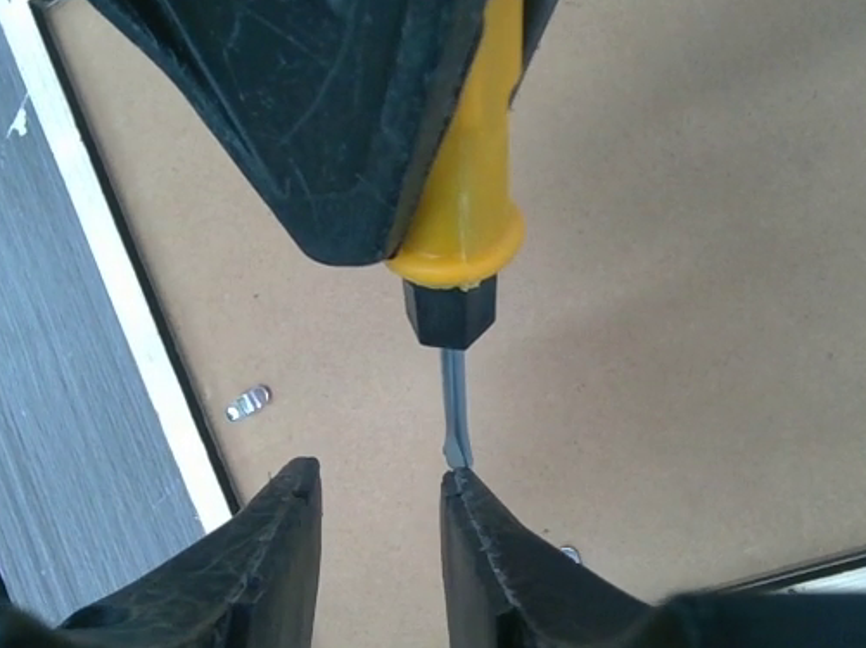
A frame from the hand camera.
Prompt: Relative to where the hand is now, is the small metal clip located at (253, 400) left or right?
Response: Left.

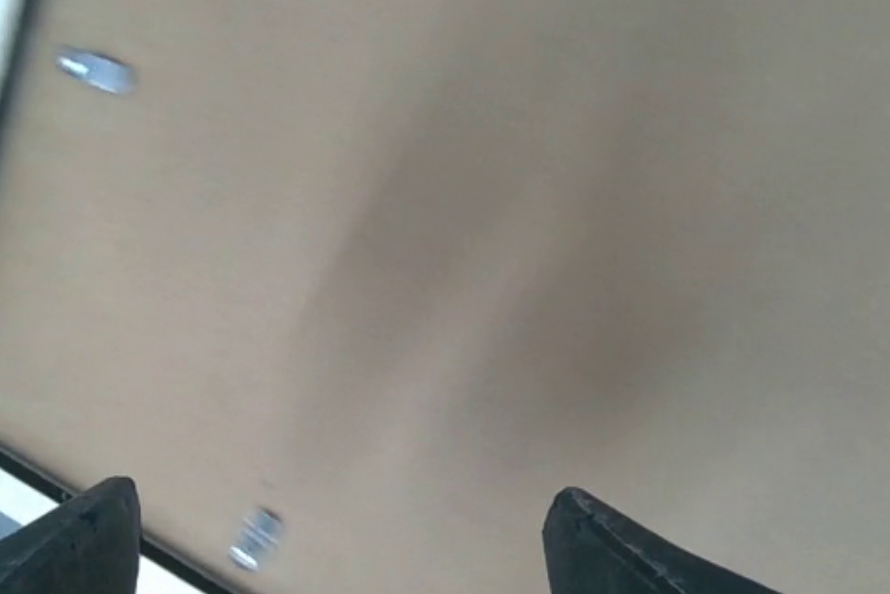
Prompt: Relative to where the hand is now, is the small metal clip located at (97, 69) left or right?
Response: Left.

